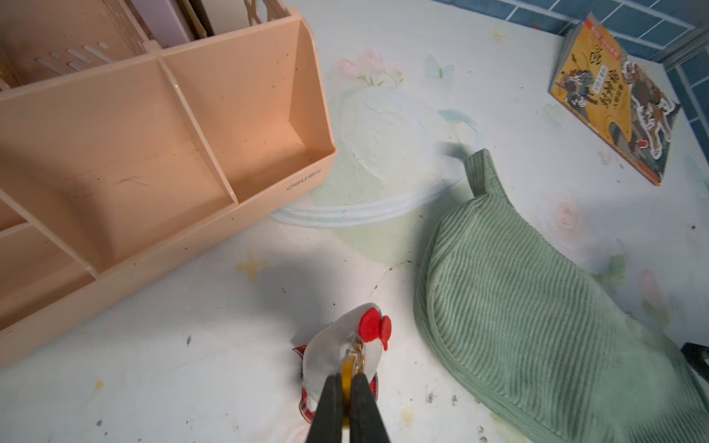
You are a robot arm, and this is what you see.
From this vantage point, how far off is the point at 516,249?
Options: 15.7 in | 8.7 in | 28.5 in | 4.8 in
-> 8.7 in
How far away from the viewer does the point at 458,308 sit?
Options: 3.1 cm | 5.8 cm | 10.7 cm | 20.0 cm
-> 20.0 cm
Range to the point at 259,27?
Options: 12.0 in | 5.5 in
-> 5.5 in
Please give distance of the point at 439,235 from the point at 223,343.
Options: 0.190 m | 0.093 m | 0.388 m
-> 0.190 m
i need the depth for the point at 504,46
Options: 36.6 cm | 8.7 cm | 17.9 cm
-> 36.6 cm
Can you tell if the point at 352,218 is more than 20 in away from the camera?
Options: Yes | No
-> No
